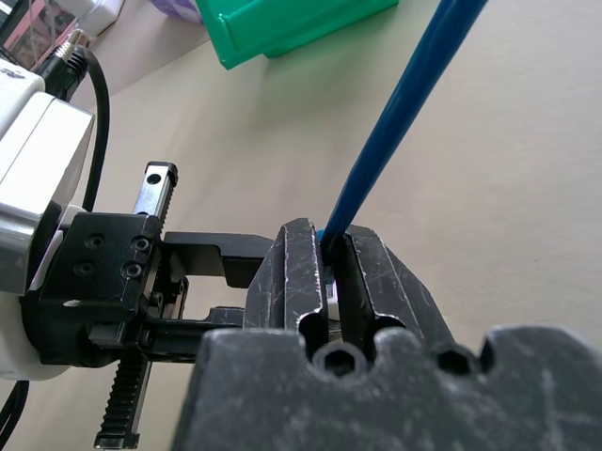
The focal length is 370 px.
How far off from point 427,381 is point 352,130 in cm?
16.7

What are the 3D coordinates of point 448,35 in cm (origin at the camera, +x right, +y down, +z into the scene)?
(2.3, -2.9, 5.6)

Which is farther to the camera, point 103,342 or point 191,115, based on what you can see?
point 191,115

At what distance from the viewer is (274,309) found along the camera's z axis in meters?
0.065

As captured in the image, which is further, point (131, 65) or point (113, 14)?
point (113, 14)

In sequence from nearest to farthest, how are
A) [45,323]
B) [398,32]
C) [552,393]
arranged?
[552,393], [45,323], [398,32]

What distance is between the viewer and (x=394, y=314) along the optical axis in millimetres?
65

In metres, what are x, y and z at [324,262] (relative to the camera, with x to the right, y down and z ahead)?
(0.007, 0.009, 0.092)

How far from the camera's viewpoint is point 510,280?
12.4 centimetres

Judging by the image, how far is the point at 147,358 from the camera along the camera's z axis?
137 mm

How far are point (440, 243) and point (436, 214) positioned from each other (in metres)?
0.013

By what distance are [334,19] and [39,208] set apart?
197 mm

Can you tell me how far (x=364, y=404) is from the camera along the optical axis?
4.2cm

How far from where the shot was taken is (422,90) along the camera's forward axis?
62mm

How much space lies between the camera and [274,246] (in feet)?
0.272

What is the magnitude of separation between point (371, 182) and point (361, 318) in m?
0.026

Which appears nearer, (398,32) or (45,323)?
(45,323)

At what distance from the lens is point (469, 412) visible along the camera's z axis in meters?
0.041

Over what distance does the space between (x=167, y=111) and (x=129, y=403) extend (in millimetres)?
276

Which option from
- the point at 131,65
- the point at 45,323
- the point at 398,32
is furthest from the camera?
the point at 131,65

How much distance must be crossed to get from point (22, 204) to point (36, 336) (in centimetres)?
5.2

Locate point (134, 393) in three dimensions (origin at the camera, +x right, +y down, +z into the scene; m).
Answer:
(-0.059, 0.062, 0.136)

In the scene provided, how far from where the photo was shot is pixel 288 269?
0.242 ft
